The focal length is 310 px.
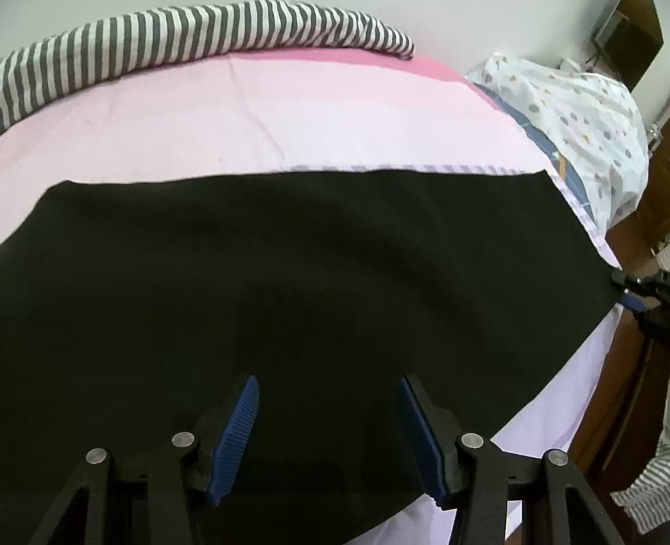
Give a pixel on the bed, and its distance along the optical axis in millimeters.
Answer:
(274,109), 260 millimeters

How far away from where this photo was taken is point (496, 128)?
398 mm

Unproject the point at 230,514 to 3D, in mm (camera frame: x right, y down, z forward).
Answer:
(-41, 95, 90)

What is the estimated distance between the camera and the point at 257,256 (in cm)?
16.6

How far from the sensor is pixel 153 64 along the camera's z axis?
271 millimetres

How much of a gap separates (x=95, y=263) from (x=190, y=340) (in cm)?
7.5

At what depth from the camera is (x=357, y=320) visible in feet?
0.521

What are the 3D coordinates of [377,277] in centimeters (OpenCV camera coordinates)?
(2.5, 0.3, 18.0)

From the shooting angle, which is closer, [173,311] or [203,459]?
[203,459]

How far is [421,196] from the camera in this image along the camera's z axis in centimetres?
23.6

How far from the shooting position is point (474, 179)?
281 millimetres

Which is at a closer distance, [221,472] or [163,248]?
[221,472]

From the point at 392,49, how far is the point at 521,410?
0.560 metres

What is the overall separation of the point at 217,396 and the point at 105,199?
5.45 inches

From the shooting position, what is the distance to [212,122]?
231mm

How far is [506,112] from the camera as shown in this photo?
0.591 m

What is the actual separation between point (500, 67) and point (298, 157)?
0.824 meters

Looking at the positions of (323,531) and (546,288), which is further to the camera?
(546,288)
